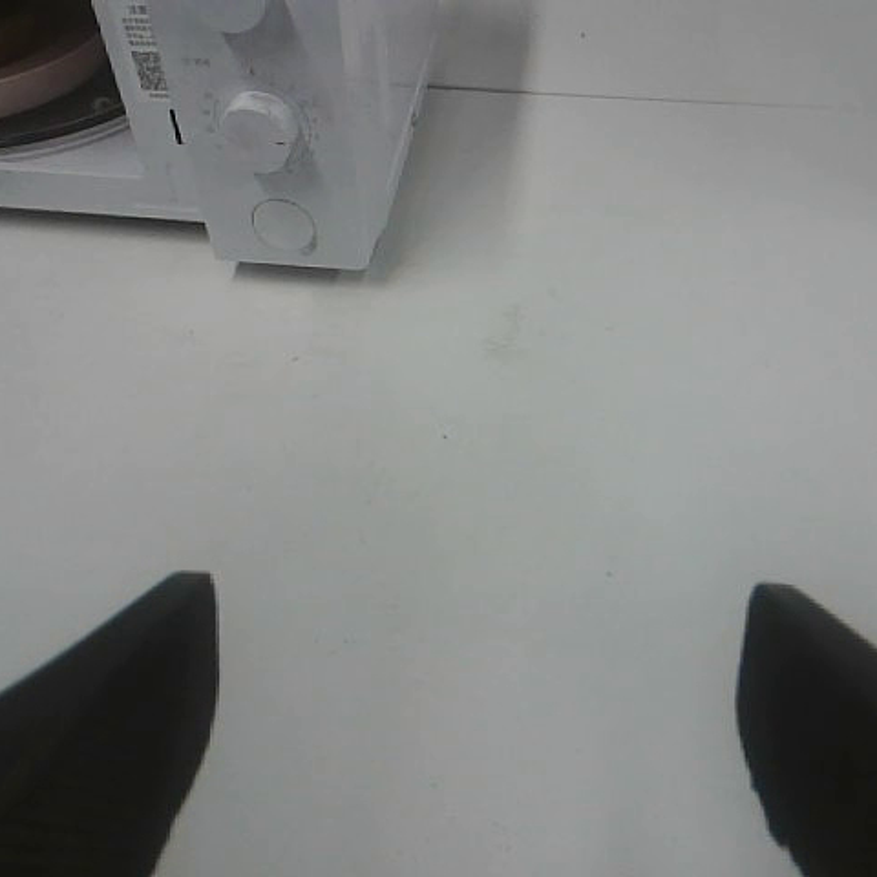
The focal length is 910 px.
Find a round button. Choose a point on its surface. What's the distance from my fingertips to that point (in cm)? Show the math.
Where the fingertips would meet: at (488, 641), depth ≈ 12.0 cm
Round button: at (282, 223), depth ≈ 51.1 cm
Ahead = object depth − fingertip depth = 51.1 − 12.0 = 39.1 cm
Right of the fingertips ≈ -11.5 cm
Down from the fingertips ≈ -13.2 cm
Distance = √(ahead² + right² + down²) = √(39.1² + (-11.5)² + (-13.2)²) = 42.8 cm
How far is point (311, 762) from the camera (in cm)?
34.9
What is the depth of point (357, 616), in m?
0.390
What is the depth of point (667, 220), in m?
0.584
